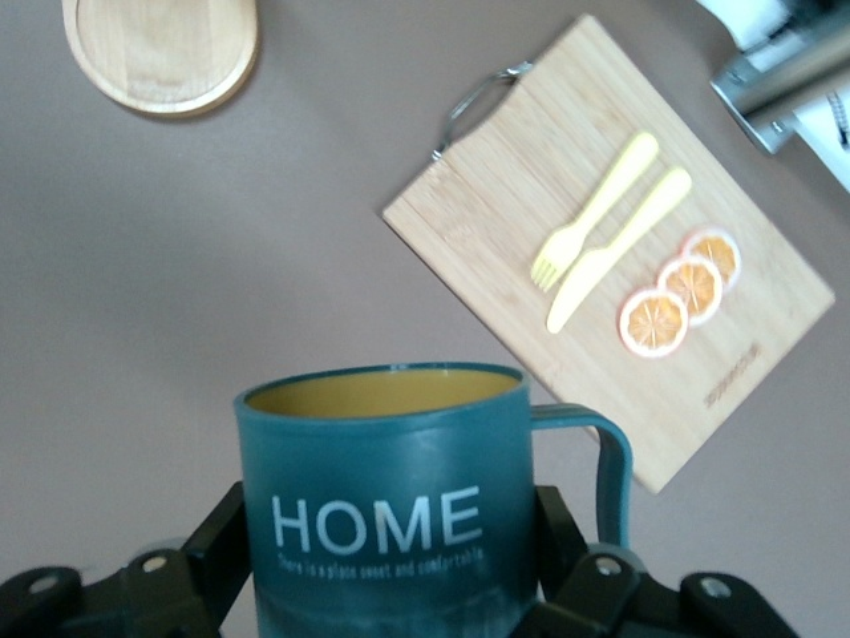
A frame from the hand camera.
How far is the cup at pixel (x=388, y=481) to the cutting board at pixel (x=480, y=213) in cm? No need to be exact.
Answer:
~33 centimetres
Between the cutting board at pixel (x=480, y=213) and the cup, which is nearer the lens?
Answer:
the cup
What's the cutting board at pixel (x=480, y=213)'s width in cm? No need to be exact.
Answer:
~32 centimetres
